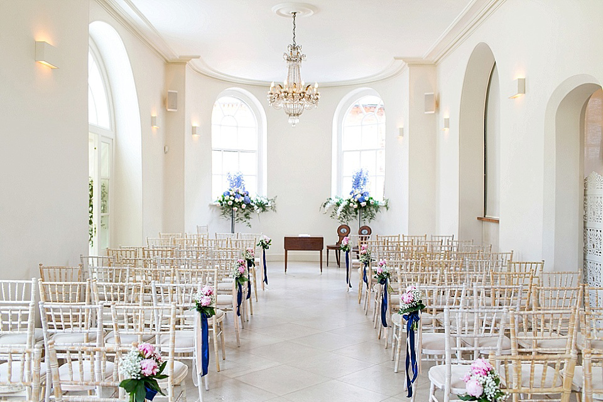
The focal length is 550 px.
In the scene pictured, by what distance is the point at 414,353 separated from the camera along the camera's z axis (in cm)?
427

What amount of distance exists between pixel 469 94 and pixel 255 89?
19.1 ft

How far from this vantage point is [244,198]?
12.7m

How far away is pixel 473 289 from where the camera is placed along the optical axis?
4191mm

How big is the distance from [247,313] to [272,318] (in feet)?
1.33

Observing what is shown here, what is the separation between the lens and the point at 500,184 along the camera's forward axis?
7688 millimetres

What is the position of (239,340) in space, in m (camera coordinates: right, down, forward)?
(-0.68, 1.52, 6.01)

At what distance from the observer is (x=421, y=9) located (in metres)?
7.91

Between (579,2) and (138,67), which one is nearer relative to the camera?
(579,2)

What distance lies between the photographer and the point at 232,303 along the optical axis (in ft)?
19.1

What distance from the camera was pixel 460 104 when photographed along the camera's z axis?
9.23 m

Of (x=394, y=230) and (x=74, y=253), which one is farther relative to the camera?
(x=394, y=230)

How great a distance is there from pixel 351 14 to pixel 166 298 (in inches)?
208

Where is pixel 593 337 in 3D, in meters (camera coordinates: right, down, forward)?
(1.94, 0.91, 3.66)

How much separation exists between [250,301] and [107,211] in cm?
292

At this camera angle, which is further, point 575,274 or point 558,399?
point 575,274

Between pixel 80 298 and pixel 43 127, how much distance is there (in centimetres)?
181

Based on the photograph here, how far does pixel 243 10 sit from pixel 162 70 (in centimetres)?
310

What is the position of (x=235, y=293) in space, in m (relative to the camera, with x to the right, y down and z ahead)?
(-0.69, 0.96, 5.72)

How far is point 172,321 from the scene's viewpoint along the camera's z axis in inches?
118

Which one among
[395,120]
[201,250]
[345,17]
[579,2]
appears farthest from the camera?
[395,120]

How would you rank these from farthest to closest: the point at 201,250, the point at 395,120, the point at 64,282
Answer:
the point at 395,120 → the point at 201,250 → the point at 64,282

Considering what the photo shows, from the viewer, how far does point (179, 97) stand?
10.8 m
